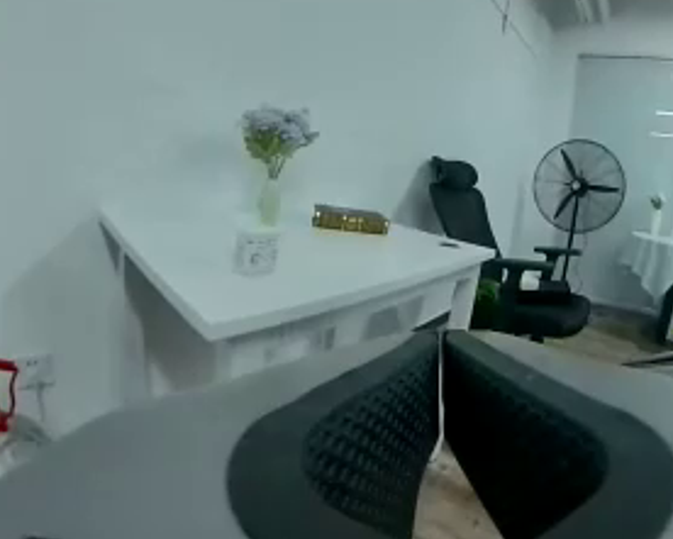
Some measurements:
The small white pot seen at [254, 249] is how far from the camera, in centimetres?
65.0
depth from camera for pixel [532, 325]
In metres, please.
1.470
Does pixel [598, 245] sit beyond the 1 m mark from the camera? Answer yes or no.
yes
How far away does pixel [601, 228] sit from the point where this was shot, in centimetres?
279.7
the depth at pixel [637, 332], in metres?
2.351
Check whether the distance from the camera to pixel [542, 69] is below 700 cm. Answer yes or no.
yes
